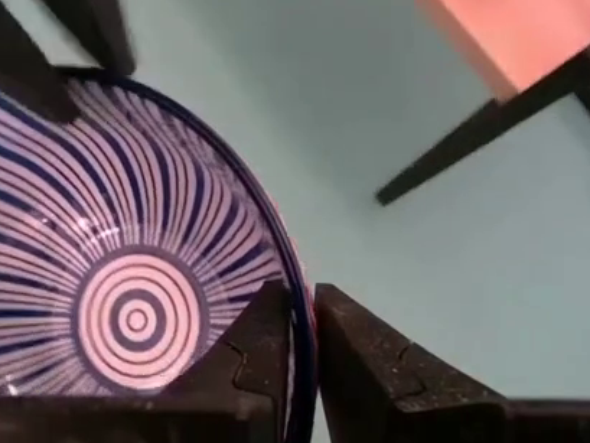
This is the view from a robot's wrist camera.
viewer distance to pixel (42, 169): 0.138 m
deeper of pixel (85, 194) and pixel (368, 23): pixel (368, 23)
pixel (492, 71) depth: 0.216 m
